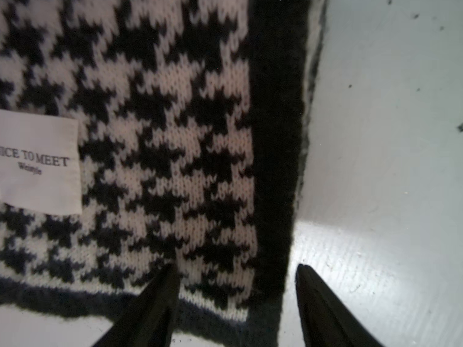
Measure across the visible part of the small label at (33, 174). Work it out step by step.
Actual size ≈ 4.2 cm
Edges: (30, 114), (35, 210)
Size in pixels = √((35 - 30)² + (210 - 114)²) = 96 px
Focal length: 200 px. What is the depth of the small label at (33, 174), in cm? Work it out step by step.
Distance = focal length × actual size / size in pixels = 200 × 4.2 / 96 = 8.8 cm
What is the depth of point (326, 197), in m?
0.115
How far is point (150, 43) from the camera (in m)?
0.069
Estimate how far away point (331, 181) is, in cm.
11.3
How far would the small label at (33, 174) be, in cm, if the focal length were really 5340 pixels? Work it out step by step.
Distance = focal length × actual size / size in pixels = 5340 × 4.2 / 96 = 233.6 cm
